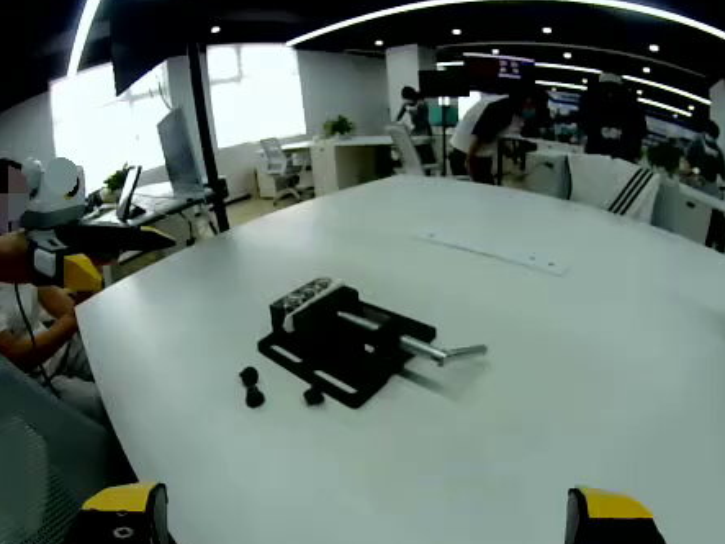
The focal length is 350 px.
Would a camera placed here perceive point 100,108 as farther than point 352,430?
Yes

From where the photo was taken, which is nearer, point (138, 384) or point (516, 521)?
point (516, 521)

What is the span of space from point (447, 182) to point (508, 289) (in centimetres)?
78.9

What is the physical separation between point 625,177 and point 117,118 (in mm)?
4781

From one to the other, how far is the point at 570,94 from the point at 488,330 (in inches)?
204.92

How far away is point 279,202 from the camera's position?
469.0cm

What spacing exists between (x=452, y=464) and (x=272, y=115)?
5.57 m

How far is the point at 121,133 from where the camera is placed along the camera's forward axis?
330.1 centimetres

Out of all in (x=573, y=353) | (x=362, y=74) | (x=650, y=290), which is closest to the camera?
(x=573, y=353)

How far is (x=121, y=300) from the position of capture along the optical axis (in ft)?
1.75

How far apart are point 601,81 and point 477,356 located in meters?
2.45

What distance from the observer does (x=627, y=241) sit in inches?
25.02

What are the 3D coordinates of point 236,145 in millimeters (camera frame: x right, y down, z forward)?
(-1819, -1928, 4660)

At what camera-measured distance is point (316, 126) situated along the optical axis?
548.5 centimetres

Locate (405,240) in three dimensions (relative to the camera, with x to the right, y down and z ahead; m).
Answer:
(0.080, -0.061, 0.654)

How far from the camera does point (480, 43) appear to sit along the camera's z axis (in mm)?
4718

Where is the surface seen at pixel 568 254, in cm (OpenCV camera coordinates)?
(38.1, -4.5, 56.4)

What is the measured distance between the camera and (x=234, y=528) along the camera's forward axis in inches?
7.01

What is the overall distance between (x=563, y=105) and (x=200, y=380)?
203.19 inches

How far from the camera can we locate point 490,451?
227mm

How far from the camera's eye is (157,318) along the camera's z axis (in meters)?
0.46

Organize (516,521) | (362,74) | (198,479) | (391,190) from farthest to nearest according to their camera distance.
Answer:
(362,74), (391,190), (198,479), (516,521)

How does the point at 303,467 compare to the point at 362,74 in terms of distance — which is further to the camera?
the point at 362,74
